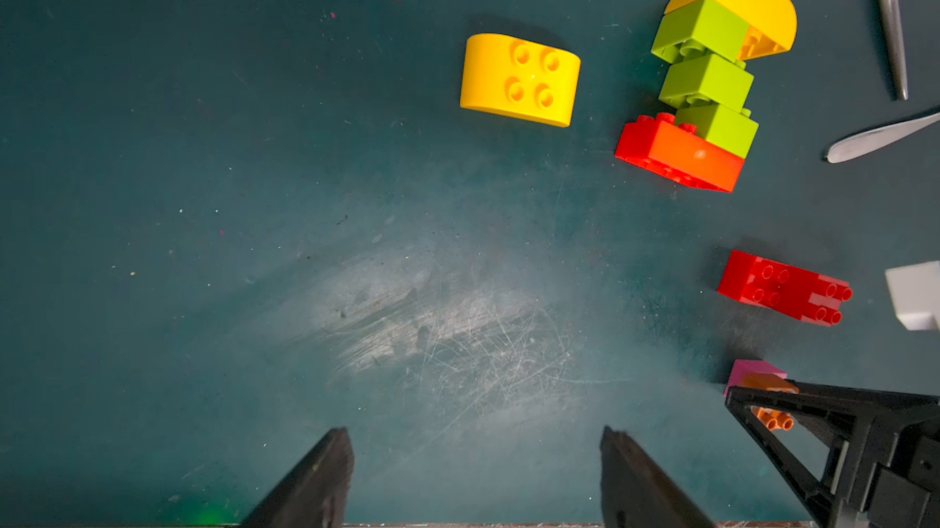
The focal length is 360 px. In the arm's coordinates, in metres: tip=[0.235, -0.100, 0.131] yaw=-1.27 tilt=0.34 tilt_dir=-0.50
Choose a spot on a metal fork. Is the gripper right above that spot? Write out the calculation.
Metal fork: at (887, 136)
Spot straight below the gripper: (428, 292)
Error right in the image ~ 0.348 m
Error up in the image ~ 0.086 m
Image right, in the arm's axes = (cos(yaw), sin(yaw)) = (cos(-1.27), sin(-1.27)) = (0.296, -0.955)
Image up, in the arm's axes = (-sin(yaw), cos(yaw)) = (0.955, 0.296)
Move = error right * image right + error up * image up = 0.348 * (0.296, -0.955) + 0.086 * (0.955, 0.296) = (0.185, -0.307) m
Target = tip + move = (0.235, -0.100) + (0.185, -0.307) = (0.420, -0.407) m
Distance to move = sqrt(0.185**2 + (-0.307)**2) = 0.358 m
Lined up (within 0.02 m)? 0.358 >= 0.02, so no
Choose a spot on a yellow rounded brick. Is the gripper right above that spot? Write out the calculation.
Yellow rounded brick: at (521, 77)
Spot straight below the gripper: (428, 292)
Error right in the image ~ 0.048 m
Error up in the image ~ 0.109 m
Image right, in the arm's axes = (cos(yaw), sin(yaw)) = (cos(-1.27), sin(-1.27)) = (0.296, -0.955)
Image up, in the arm's axes = (-sin(yaw), cos(yaw)) = (0.955, 0.296)
Move = error right * image right + error up * image up = 0.048 * (0.296, -0.955) + 0.109 * (0.955, 0.296) = (0.118, -0.014) m
Target = tip + move = (0.235, -0.100) + (0.118, -0.014) = (0.353, -0.114) m
Distance to move = sqrt(0.118**2 + (-0.014)**2) = 0.119 m
Lined up (within 0.02 m)? 0.119 >= 0.02, so no
